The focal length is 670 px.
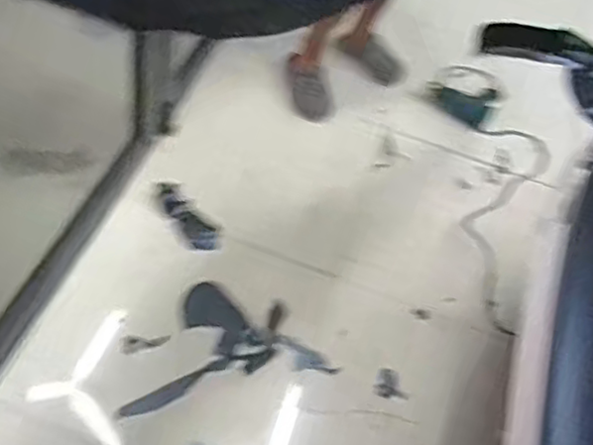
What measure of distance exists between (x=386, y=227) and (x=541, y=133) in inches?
30.61

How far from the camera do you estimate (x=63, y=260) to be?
156.5cm

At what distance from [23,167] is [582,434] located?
61.17 inches

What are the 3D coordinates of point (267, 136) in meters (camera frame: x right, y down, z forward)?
(-0.089, -0.264, 2.054)

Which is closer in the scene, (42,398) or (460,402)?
(42,398)

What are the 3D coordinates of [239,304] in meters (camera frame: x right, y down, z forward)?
(-0.138, 0.199, 1.632)

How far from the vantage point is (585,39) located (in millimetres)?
2426

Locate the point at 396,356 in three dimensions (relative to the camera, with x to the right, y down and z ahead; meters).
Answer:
(0.242, 0.325, 1.637)

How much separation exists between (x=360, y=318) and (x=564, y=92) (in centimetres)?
129.4

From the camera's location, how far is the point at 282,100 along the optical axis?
212.5 cm

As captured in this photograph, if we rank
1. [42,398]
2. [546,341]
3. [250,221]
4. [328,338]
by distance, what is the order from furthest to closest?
[250,221]
[328,338]
[42,398]
[546,341]

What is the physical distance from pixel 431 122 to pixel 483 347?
0.771 metres

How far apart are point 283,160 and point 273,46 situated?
14.19 inches

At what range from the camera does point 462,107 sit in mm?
2161

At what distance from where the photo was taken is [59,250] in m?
1.565

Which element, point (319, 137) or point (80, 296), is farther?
point (319, 137)

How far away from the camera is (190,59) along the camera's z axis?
6.044 ft

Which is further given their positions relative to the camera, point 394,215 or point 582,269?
point 394,215

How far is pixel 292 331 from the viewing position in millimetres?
1629

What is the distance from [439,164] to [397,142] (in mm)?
148

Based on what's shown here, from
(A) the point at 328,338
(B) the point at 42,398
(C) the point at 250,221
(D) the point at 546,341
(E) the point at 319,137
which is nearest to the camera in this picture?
(D) the point at 546,341

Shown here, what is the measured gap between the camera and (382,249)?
1869 mm

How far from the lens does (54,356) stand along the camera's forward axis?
4.811ft
